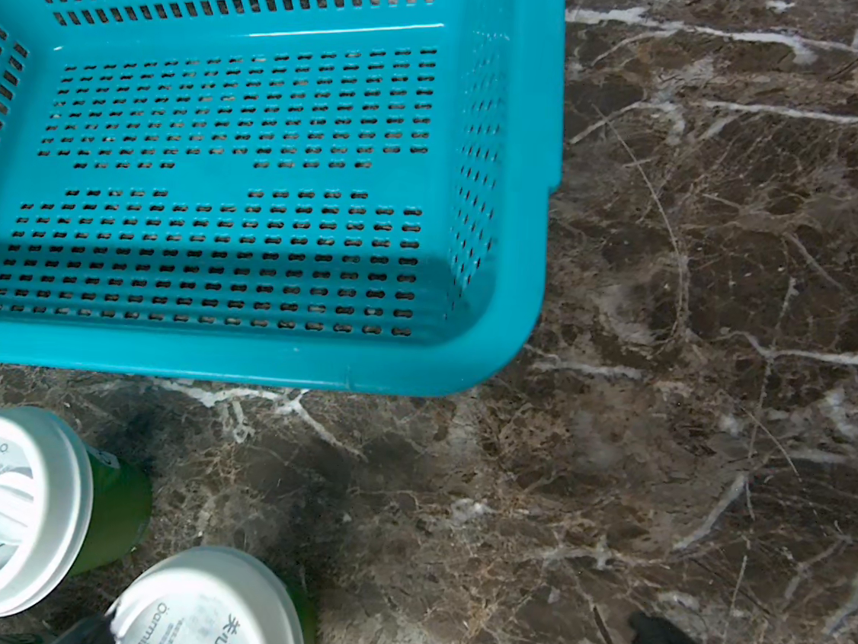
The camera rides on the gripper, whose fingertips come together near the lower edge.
In the left-right direction, the basket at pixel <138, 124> is displaced from the claw by 14.8 cm to the left.
Taken left-right from the claw, the yogurt cup at pixel <20, 508> is located 13.2 cm to the left.
Projected onto the approach axis, the distance from the fingertips to the yogurt cup at pixel <20, 508> comes to 8.3 cm.
